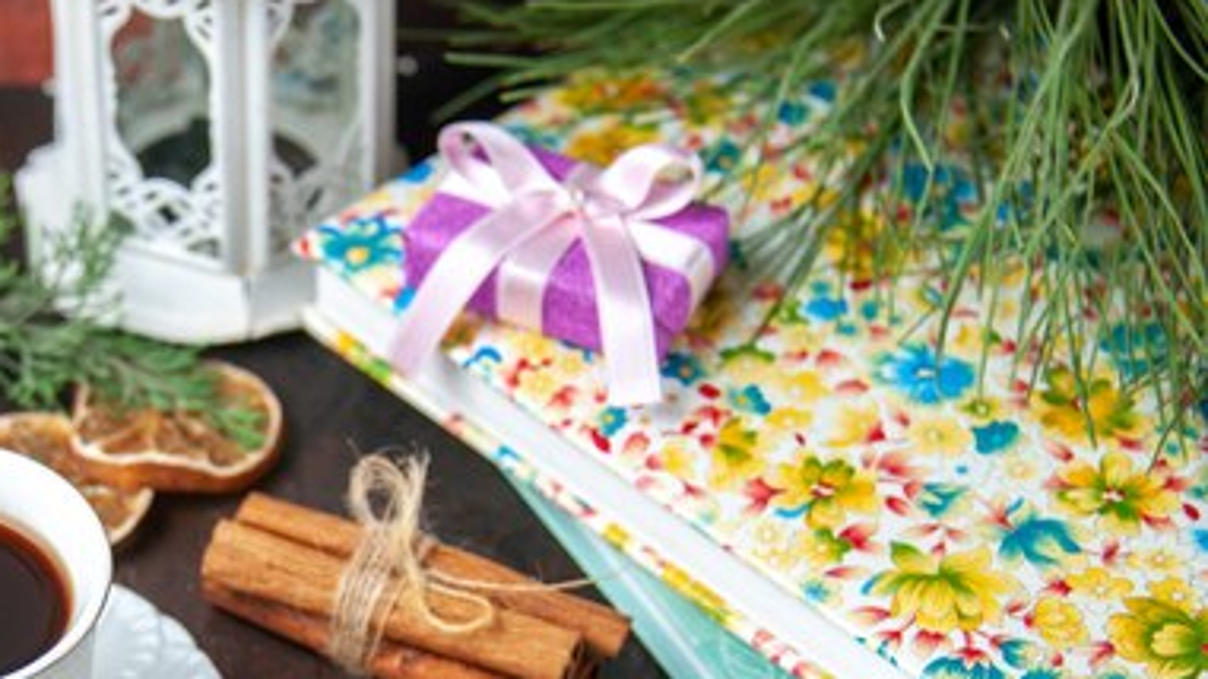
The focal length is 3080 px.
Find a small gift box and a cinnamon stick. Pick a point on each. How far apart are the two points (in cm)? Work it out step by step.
Small gift box: pixel (562, 252), depth ≈ 74.3 cm
Cinnamon stick: pixel (448, 566), depth ≈ 72.4 cm
Offset in the image plane ≈ 8.1 cm
Depth offset = 74.3 - 72.4 = 1.9 cm
Total distance = sqrt(offset in the image plane^2 + depth offset^2) = sqrt(8.1^2 + 1.9^2) = 8.3 cm
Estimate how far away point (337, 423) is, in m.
0.786
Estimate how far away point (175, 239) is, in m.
0.794
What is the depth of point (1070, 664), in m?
0.676
